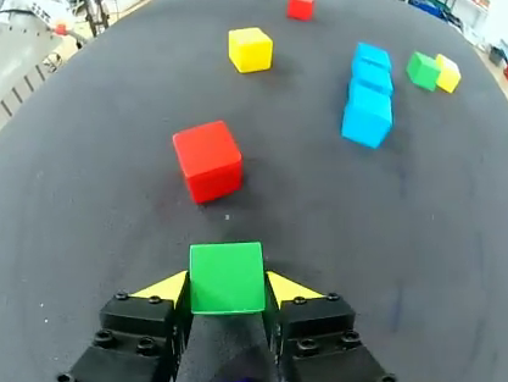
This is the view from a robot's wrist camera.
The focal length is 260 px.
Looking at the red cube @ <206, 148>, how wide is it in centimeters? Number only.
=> 3.1
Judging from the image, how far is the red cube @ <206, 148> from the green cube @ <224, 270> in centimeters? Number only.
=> 6.4
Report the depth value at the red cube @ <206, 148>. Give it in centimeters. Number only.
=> 13.1
